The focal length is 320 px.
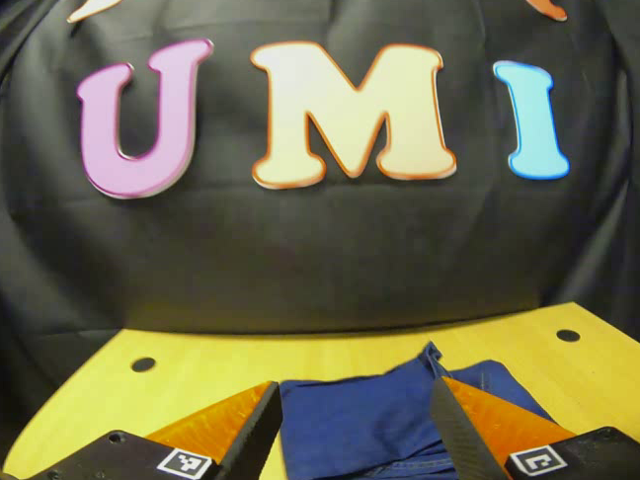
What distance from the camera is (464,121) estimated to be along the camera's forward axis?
0.482 m

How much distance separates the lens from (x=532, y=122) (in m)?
0.480

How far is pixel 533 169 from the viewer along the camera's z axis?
1.654 feet

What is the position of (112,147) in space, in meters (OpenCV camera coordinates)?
(-0.377, -0.188, 0.455)

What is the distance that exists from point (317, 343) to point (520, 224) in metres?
0.485

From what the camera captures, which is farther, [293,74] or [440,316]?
[440,316]

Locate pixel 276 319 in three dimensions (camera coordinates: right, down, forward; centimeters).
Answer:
(-8.6, 17.0, 57.9)

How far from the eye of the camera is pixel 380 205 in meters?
0.511

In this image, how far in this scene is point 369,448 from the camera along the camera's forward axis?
0.292 m

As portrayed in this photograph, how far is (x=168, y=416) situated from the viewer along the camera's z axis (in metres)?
0.384

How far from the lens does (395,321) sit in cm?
58.6

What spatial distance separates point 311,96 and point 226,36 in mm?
209

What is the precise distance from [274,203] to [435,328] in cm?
42.3

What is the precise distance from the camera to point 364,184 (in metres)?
0.500

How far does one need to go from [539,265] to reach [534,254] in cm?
3.8

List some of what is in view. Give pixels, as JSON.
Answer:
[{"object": "wooden table", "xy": [615, 385]}]

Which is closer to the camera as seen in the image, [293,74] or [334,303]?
[293,74]
